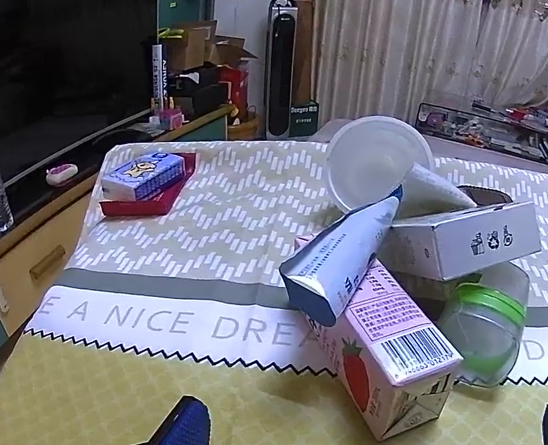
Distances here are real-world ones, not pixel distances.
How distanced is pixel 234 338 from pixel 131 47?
1.865m

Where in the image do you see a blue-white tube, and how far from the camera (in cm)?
(342, 263), 19.5 cm

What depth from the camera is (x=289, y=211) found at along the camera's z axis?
1.252 feet

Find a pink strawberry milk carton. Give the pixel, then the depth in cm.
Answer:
(389, 356), 16.6 cm

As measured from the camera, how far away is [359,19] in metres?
2.592

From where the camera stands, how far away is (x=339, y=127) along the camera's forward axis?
2534mm

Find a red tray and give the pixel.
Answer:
(147, 208)

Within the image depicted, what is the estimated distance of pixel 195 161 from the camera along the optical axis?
462mm

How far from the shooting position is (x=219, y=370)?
0.223m

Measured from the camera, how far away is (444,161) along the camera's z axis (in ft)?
1.421

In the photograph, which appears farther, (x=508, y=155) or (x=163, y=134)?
(x=508, y=155)

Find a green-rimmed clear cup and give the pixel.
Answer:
(485, 330)

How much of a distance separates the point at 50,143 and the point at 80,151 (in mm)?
144

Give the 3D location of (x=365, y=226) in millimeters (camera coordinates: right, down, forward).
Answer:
(50, 2, 223)

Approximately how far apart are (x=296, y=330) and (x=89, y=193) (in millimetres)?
1335

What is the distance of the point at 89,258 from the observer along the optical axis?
12.77 inches

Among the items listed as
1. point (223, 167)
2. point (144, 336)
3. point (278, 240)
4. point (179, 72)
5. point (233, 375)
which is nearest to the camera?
point (233, 375)

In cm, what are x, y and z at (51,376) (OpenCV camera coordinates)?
(-14.4, 8.6, 21.9)

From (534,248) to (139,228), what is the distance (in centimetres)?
31.2

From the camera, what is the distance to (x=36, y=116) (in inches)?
54.26

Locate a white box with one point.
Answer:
[461,243]
